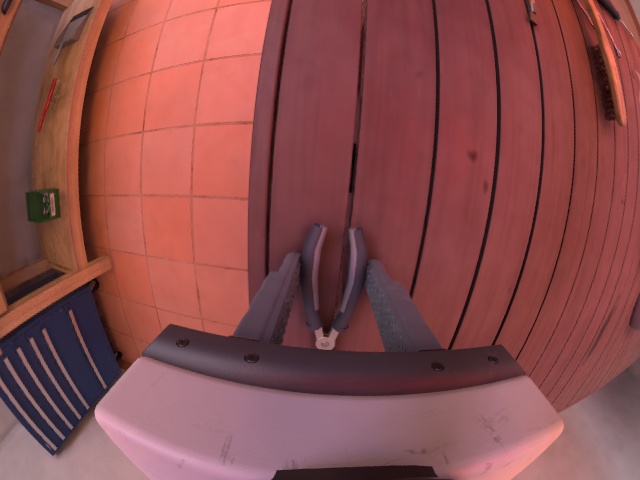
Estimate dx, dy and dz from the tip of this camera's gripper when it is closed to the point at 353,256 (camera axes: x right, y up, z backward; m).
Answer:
(0.015, 0.012, 0.016)

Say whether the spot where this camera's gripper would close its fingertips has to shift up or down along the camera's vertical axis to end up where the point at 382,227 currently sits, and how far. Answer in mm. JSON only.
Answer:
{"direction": "up", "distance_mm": 35}

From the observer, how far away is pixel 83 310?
2.877 ft

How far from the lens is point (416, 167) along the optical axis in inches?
7.30

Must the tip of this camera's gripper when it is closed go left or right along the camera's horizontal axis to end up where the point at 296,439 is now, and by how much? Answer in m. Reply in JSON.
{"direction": "left", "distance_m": 0.016}

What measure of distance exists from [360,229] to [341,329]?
93mm

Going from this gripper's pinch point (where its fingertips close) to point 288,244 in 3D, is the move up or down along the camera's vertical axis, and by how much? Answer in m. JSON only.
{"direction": "up", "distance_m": 0.021}

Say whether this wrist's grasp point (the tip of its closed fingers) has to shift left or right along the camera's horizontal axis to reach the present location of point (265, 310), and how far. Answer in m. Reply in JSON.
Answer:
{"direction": "left", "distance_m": 0.037}

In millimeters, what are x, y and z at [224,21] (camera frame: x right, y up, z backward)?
(-414, 946, -708)

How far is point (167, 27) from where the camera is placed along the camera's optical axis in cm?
69.9

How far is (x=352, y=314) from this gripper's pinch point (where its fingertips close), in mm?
44

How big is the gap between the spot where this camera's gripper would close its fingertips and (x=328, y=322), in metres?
0.057

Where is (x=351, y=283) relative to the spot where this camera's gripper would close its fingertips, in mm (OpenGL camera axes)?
(14, -10, 9)

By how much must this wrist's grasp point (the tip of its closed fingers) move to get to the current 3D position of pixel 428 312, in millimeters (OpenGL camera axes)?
(96, -47, -14)

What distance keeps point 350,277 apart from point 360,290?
0.014 m

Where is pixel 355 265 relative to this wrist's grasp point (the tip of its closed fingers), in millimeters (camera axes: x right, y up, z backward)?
(17, 5, 14)

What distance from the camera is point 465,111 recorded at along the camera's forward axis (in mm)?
169

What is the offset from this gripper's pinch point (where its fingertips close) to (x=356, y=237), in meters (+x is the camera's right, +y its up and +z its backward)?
(0.016, 0.027, 0.021)

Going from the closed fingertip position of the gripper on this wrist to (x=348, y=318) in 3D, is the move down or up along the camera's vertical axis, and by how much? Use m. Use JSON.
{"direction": "down", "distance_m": 0.044}
